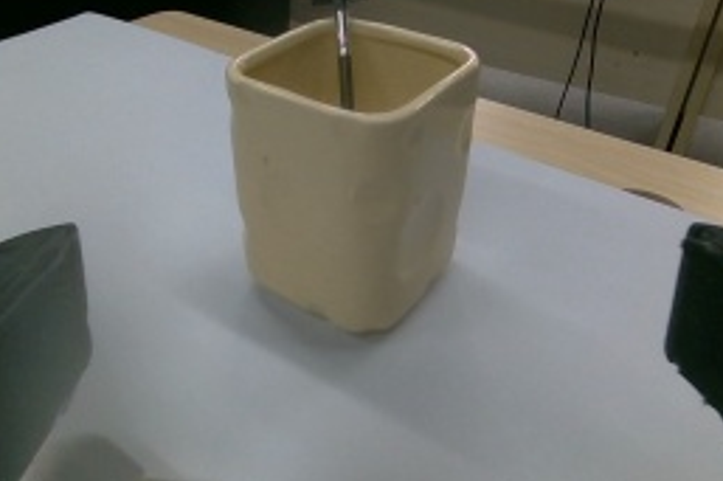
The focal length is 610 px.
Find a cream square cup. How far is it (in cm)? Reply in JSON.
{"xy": [350, 172], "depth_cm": 21.1}
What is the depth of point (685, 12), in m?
1.246
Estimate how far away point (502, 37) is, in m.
1.483
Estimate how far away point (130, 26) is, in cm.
58.6
